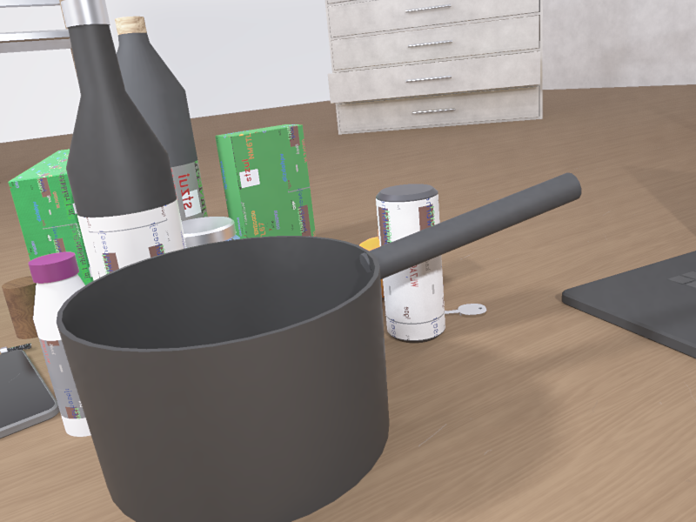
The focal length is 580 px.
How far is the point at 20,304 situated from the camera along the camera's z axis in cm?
60.6

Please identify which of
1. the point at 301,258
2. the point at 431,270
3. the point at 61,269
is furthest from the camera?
the point at 431,270

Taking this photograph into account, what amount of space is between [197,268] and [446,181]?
32.46 inches

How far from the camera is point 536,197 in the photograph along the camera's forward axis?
1.387 feet

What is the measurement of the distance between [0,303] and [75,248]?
0.970 feet

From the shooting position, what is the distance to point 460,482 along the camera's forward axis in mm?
341

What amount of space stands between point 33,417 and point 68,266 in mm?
133

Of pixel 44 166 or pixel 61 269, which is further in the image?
pixel 44 166

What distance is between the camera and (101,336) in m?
0.402

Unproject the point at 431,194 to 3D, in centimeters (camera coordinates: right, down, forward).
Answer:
(6.9, -5.5, 48.2)

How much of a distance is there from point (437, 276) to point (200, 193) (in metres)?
0.312

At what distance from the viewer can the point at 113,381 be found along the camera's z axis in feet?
0.975

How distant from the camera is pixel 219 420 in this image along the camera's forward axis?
0.294 meters

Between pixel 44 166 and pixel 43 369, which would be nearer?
pixel 43 369

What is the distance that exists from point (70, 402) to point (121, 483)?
116 mm

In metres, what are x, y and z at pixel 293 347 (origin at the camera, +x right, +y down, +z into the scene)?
(-0.028, 0.044, 0.296)

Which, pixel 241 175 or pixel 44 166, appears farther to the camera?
pixel 241 175

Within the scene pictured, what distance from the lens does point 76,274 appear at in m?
0.410

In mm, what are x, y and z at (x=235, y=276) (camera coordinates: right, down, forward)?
(-92, 12, 475)

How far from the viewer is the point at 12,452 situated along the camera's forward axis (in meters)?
0.417

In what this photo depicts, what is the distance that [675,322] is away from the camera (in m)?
0.480

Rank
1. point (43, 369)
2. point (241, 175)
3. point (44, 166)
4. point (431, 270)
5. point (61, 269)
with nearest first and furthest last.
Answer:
point (61, 269) < point (431, 270) < point (43, 369) < point (44, 166) < point (241, 175)

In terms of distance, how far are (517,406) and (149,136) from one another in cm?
33.6
